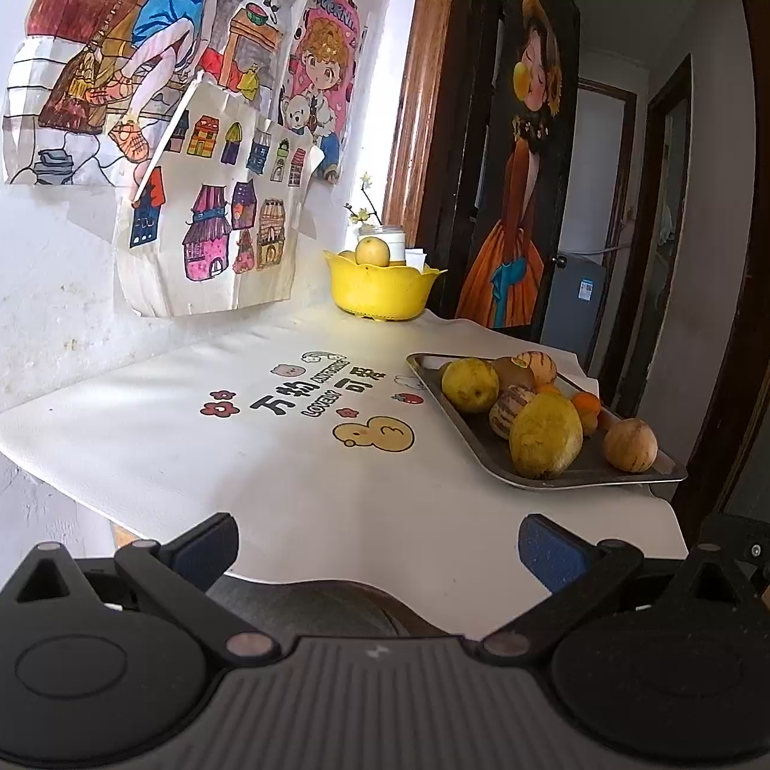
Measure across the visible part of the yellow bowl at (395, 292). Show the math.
Actual size: about 16.6 cm
Edges: (331, 282), (428, 297)
Size in the image = sqrt((428 - 331)^2 + (297 - 282)^2) = 98 px
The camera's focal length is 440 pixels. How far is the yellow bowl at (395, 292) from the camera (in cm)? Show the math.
Distance from the camera = focal length * actual size / size in the image = 440 * 16.6 / 98 = 74.5 cm
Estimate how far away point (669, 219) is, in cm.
196.5
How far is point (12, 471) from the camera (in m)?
0.269
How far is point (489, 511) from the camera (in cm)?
26.0
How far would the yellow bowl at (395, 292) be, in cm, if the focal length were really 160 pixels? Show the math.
Distance from the camera = focal length * actual size / size in the image = 160 * 16.6 / 98 = 27.1 cm
